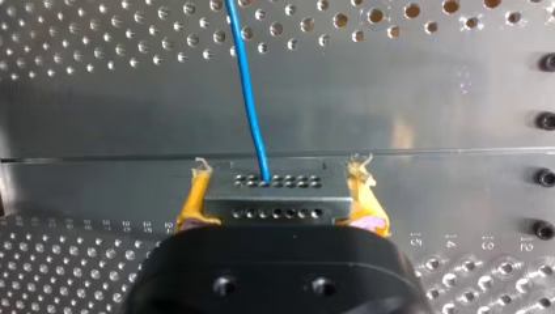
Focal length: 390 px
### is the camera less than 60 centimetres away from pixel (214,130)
Yes

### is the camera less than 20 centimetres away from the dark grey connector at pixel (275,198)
Yes

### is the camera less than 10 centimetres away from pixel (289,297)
Yes

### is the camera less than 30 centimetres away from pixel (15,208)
No

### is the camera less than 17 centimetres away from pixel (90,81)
No

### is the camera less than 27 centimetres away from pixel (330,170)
Yes

